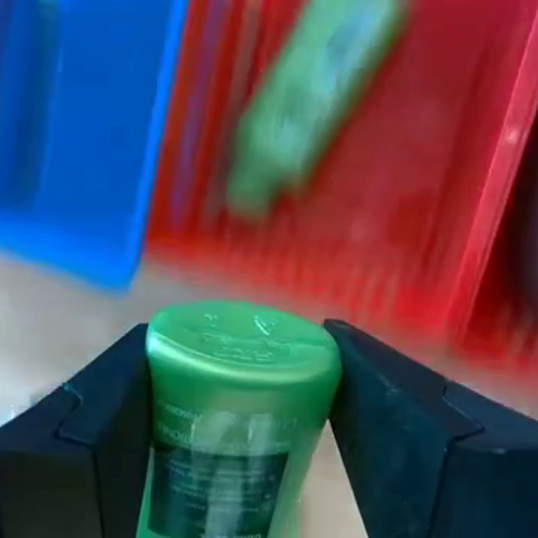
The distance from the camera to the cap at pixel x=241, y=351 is 3 in.
